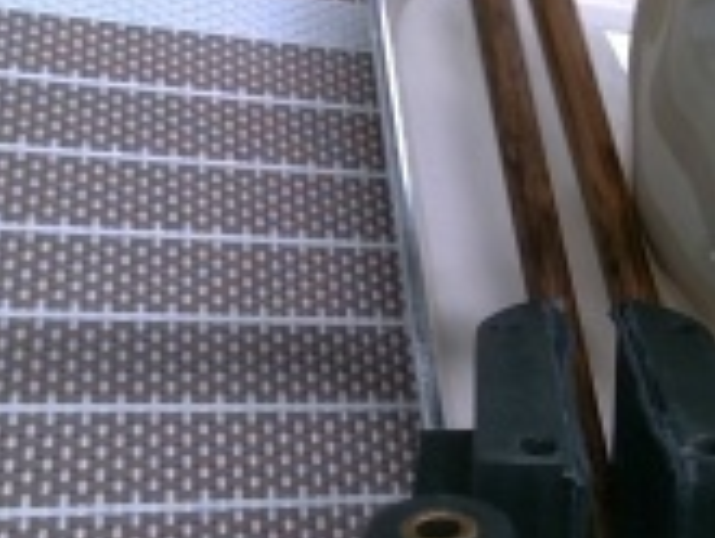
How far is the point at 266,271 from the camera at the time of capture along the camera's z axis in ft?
0.437

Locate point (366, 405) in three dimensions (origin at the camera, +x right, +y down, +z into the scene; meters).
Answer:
(0.002, 0.018, 0.125)

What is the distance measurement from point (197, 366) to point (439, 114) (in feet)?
0.193

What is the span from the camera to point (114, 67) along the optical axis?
0.146 m

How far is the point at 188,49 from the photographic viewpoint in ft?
0.495

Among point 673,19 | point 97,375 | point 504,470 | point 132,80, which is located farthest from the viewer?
point 132,80

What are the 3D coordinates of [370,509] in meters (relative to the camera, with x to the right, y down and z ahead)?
(0.002, 0.030, 0.118)

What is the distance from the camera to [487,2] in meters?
0.152

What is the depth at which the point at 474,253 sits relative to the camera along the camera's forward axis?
0.457 feet

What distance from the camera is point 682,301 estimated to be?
98 mm

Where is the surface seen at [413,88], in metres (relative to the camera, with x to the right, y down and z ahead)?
(0.010, -0.029, 0.155)

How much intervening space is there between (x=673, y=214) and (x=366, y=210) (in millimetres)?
49

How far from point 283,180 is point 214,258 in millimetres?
17

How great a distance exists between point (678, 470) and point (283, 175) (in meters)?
0.084

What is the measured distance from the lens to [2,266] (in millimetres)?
126

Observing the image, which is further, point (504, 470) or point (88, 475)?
point (88, 475)

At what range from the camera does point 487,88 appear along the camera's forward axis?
148 millimetres

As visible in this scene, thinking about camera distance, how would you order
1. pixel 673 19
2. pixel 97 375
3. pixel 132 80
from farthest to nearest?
pixel 132 80
pixel 97 375
pixel 673 19

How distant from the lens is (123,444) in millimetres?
117

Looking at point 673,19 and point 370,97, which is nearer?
point 673,19

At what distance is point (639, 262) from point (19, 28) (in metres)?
0.097

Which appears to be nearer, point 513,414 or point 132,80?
point 513,414

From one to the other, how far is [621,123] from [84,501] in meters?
0.107
